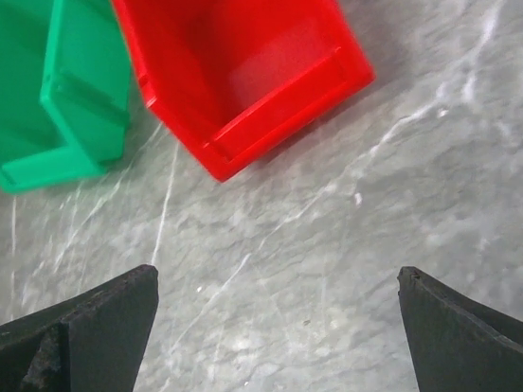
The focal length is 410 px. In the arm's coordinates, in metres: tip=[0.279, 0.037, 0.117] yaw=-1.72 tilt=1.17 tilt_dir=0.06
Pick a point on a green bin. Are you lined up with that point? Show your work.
Green bin: pixel (48, 80)
Spot straight below the gripper: (362, 294)
Offset right in the image ~ -0.198 m
Offset up in the image ~ 0.150 m
Image right, in the arm's axes = (cos(yaw), sin(yaw)) = (cos(-1.72), sin(-1.72)) = (-0.149, -0.989)
Image up, in the arm's axes = (-sin(yaw), cos(yaw)) = (0.989, -0.149)
Move = offset right * image right + offset up * image up = -0.198 * (-0.149, -0.989) + 0.150 * (0.989, -0.149) = (0.178, 0.173) m
New position = tip + move = (0.279, 0.037) + (0.178, 0.173) = (0.457, 0.210) m
Length of the move = sqrt(0.178**2 + 0.173**2) = 0.248 m
Lined up (within 0.02 m)? 0.248 >= 0.02, so no
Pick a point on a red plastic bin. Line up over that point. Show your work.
Red plastic bin: pixel (249, 62)
Spot straight below the gripper: (362, 294)
Offset right in the image ~ -0.080 m
Offset up in the image ~ 0.179 m
Image right, in the arm's axes = (cos(yaw), sin(yaw)) = (cos(-1.72), sin(-1.72)) = (-0.149, -0.989)
Image up, in the arm's axes = (-sin(yaw), cos(yaw)) = (0.989, -0.149)
Move = offset right * image right + offset up * image up = -0.080 * (-0.149, -0.989) + 0.179 * (0.989, -0.149) = (0.189, 0.052) m
New position = tip + move = (0.279, 0.037) + (0.189, 0.052) = (0.468, 0.089) m
Length of the move = sqrt(0.189**2 + 0.052**2) = 0.196 m
Lined up to begin with (within 0.02 m)? 0.196 >= 0.02, so no
